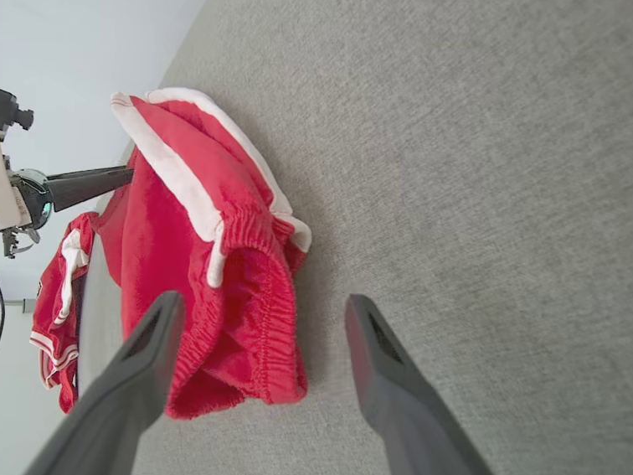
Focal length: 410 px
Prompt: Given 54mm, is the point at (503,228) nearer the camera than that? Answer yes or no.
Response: No.

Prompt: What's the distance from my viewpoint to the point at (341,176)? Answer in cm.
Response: 17.0cm.

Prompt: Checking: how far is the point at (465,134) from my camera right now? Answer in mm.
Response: 133mm.

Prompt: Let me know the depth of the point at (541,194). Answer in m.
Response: 0.116m.

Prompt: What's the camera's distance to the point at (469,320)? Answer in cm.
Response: 12.8cm.

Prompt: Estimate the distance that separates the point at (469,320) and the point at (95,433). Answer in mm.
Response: 104mm.

